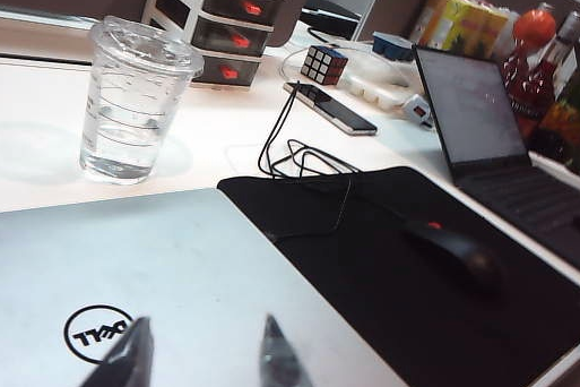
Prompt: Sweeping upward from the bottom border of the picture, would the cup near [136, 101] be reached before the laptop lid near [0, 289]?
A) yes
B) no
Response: B)

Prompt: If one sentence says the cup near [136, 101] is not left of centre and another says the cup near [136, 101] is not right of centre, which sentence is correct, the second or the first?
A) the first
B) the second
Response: B)

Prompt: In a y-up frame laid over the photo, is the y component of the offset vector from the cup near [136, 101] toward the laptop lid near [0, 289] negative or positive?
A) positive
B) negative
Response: B)

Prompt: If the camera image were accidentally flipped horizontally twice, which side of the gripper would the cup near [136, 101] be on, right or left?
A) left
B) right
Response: A)

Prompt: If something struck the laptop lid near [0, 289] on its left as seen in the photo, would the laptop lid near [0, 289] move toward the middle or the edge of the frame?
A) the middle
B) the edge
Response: A)

